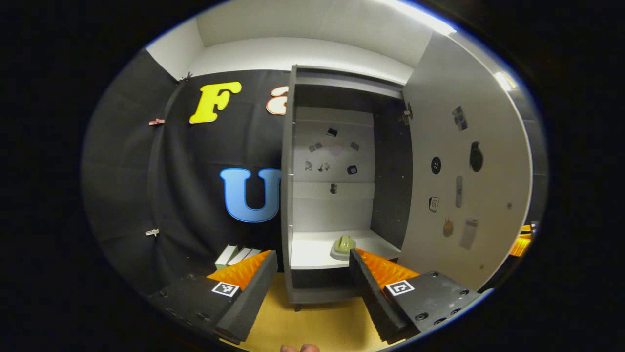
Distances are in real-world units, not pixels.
Compute the norm of the vector from pixel column 248, row 282 to pixel column 434, row 235.
40 cm.
Compute the norm of the vector from pixel column 436, row 239 to pixel column 209, row 138.
102 cm.
Compute the norm of the vector from pixel column 212, row 248 to pixel column 373, row 127.
113 cm.
Find the distance between pixel column 436, row 239 and the camera.
25 cm.
Compute the depth of pixel column 212, row 248 in camera coordinates.
67 cm.
Looking at this photo, what's the depth of pixel column 248, row 282?
8 cm.
